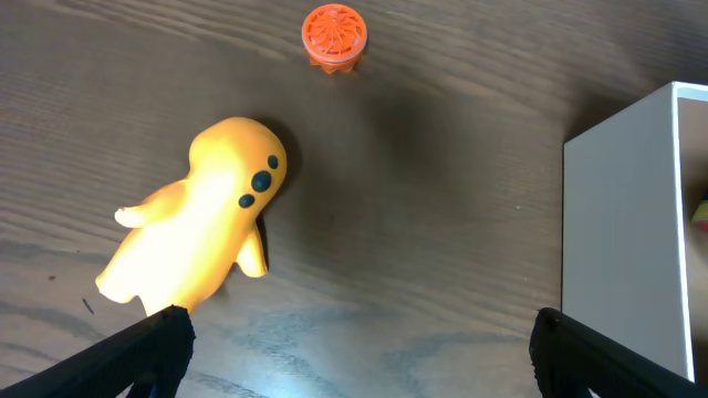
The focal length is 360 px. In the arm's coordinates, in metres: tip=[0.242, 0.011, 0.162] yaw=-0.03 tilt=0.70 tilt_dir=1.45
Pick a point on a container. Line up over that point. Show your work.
Container: at (620, 221)
Spot straight below the gripper: (337, 300)
Offset right in the image ≈ 0.173 m
Offset up in the image ≈ 0.050 m
Image right, in the arm's axes = (cos(yaw), sin(yaw)) = (cos(-0.03), sin(-0.03)) = (1.000, -0.030)
Image up, in the arm's axes = (-sin(yaw), cos(yaw)) = (0.030, 1.000)
Move = offset right * image right + offset up * image up = 0.173 * (1.000, -0.030) + 0.050 * (0.030, 1.000) = (0.174, 0.045) m
New position = tip + move = (0.242, 0.011) + (0.174, 0.045) = (0.416, 0.056) m
Distance to move = sqrt(0.174^2 + 0.045^2) = 0.180 m
Lined up before moving (within 0.02 m)? 0.180 >= 0.02, so no
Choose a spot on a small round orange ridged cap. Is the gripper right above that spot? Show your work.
Small round orange ridged cap: at (335, 35)
Spot straight below the gripper: (337, 300)
Offset right in the image ≈ -0.006 m
Offset up in the image ≈ 0.202 m
Image right, in the arm's axes = (cos(yaw), sin(yaw)) = (cos(-0.03), sin(-0.03)) = (1.000, -0.030)
Image up, in the arm's axes = (-sin(yaw), cos(yaw)) = (0.030, 1.000)
Move = offset right * image right + offset up * image up = -0.006 * (1.000, -0.030) + 0.202 * (0.030, 1.000) = (0.000, 0.202) m
New position = tip + move = (0.242, 0.011) + (0.000, 0.202) = (0.242, 0.213) m
Distance to move = sqrt(0.000^2 + 0.202^2) = 0.202 m
Lined up (within 0.02 m)? 0.202 >= 0.02, so no
